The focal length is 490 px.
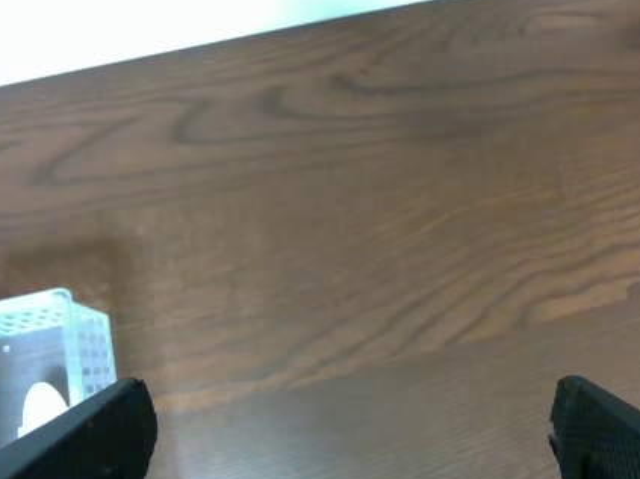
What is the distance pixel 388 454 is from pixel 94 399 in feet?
1.252

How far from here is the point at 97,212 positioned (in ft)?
1.554

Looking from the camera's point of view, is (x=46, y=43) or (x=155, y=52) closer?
(x=46, y=43)

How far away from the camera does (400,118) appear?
1.602 ft

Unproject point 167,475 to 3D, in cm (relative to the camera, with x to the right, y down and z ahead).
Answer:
(-12.8, 19.9, 41.9)

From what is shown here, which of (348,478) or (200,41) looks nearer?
(348,478)

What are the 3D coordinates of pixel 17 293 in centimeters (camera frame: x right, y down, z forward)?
(-27.4, 4.9, 45.7)

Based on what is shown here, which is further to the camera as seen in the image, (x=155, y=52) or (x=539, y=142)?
(x=155, y=52)

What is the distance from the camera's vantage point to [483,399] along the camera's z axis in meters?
0.425

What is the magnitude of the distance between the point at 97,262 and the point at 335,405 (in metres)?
0.254

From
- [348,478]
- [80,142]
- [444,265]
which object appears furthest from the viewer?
[80,142]

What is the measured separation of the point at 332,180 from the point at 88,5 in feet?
0.837

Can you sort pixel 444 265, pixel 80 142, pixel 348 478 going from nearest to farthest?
pixel 348 478, pixel 444 265, pixel 80 142

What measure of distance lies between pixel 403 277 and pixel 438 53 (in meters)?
0.239

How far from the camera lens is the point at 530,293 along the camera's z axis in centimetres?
44.5

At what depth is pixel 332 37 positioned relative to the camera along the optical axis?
0.511 m

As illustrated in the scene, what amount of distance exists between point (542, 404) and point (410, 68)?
0.347m

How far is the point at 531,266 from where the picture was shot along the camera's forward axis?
1.479 feet

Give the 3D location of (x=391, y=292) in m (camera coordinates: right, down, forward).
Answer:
(0.066, 0.049, 0.449)

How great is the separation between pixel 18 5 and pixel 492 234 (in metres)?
0.446

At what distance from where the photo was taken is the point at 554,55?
501mm

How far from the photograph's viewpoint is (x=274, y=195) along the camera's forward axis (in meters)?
0.474

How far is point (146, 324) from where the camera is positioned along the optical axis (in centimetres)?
44.9
